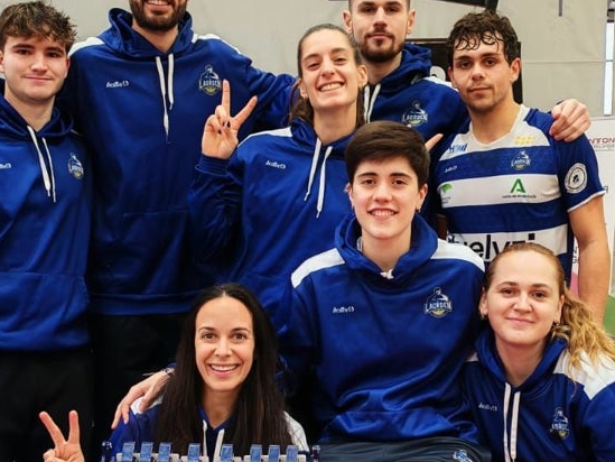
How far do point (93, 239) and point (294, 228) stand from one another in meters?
0.78

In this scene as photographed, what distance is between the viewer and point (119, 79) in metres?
3.12

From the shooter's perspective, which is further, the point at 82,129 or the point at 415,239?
the point at 82,129

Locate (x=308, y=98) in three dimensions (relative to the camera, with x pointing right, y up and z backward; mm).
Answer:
(6, 456, -2947)

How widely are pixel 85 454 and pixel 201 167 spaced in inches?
48.1

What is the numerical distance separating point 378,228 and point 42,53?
1289 mm

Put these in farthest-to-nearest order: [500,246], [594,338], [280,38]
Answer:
[280,38] > [500,246] > [594,338]

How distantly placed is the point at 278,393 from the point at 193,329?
1.04ft

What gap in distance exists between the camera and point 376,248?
2538mm

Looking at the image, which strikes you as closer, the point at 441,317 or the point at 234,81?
the point at 441,317

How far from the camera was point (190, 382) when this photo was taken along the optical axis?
2.48 metres

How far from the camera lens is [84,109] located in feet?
10.2

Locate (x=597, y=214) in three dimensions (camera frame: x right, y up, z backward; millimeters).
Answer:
(1084, 59, -3122)

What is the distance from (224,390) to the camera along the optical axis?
2462mm

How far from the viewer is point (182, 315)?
3.17 meters

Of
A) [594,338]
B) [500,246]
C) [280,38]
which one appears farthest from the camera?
[280,38]

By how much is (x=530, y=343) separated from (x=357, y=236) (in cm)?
63

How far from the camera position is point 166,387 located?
2.52 meters

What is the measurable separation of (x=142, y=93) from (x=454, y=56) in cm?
114

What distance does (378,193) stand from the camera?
247cm

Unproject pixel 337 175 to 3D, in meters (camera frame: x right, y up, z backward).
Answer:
(0.10, 0.18, -2.84)

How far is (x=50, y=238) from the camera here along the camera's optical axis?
2.87 metres
